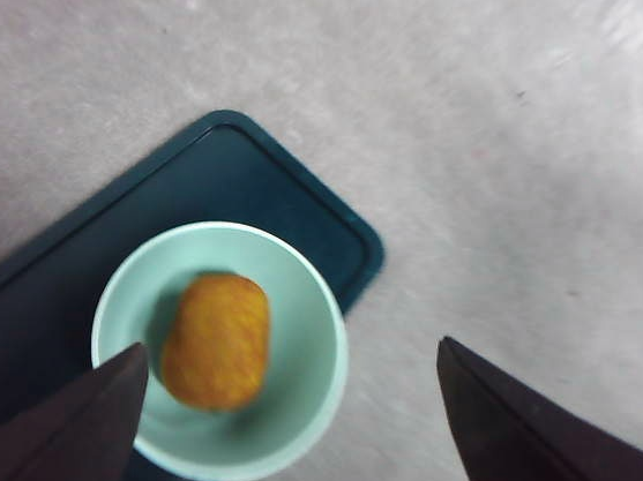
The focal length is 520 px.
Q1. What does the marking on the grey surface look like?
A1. Mottled, with a few small dark specks

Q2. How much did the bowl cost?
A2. Can't tell from the photo

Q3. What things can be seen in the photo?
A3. A bowl, an orange-brown lump, a dark tray, gripper fingers and a grey surface

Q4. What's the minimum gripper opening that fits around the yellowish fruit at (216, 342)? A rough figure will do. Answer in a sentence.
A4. It's about 0.05 m across.

